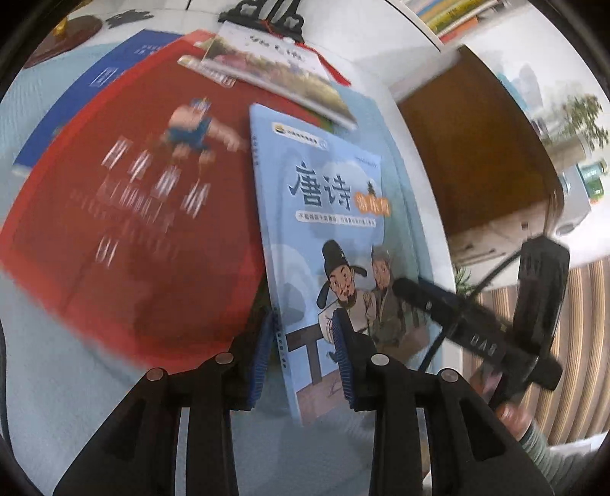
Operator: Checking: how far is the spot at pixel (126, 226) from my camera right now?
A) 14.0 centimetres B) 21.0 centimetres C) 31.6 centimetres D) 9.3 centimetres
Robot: D)
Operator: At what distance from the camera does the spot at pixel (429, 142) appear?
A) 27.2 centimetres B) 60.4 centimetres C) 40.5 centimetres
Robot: C)
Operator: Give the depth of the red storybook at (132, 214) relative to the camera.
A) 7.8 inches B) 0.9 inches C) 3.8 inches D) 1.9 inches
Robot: C)
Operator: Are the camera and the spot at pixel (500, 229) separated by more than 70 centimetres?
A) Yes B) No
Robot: B)
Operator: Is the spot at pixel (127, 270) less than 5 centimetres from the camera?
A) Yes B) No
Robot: B)
